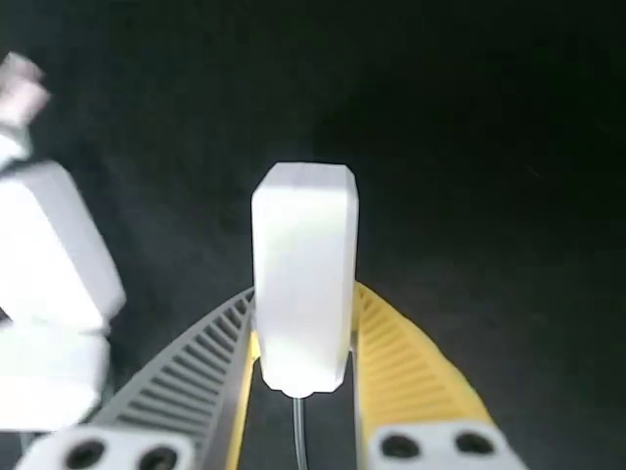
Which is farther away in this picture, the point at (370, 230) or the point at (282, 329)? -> the point at (370, 230)
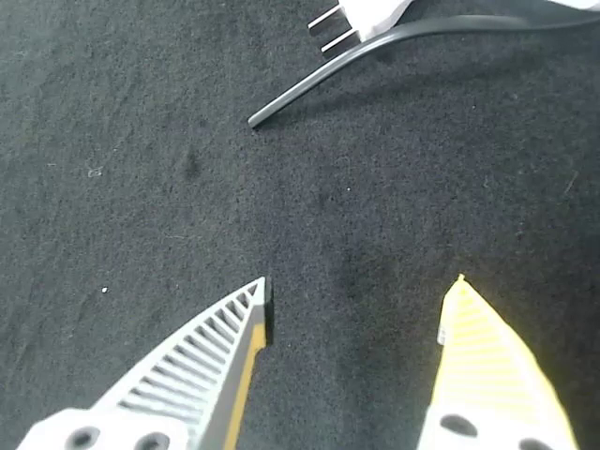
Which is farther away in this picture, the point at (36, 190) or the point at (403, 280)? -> the point at (36, 190)
